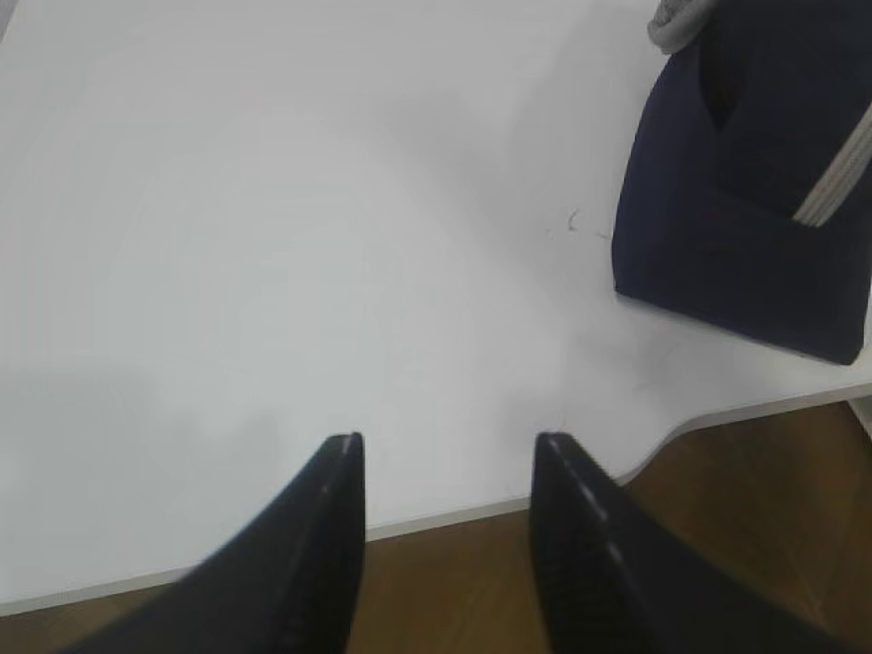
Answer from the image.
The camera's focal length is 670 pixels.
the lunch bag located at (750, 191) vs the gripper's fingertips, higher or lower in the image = higher
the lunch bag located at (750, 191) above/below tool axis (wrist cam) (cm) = 0.9 up
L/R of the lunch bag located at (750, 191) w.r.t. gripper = right
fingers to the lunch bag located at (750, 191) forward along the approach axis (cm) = 21.2
